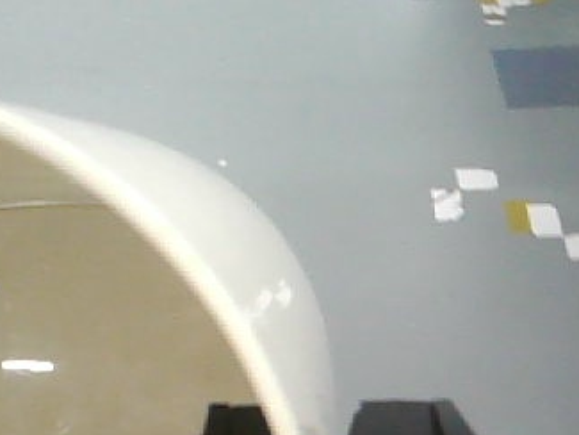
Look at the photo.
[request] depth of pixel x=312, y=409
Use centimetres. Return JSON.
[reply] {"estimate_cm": 10.2}
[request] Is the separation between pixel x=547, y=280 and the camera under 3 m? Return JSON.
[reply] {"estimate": true}
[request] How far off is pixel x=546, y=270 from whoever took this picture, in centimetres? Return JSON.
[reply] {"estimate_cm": 136.6}
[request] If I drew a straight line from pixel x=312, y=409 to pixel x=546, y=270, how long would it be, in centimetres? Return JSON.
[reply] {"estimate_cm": 132.7}
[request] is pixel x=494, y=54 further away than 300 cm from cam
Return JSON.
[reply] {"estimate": false}
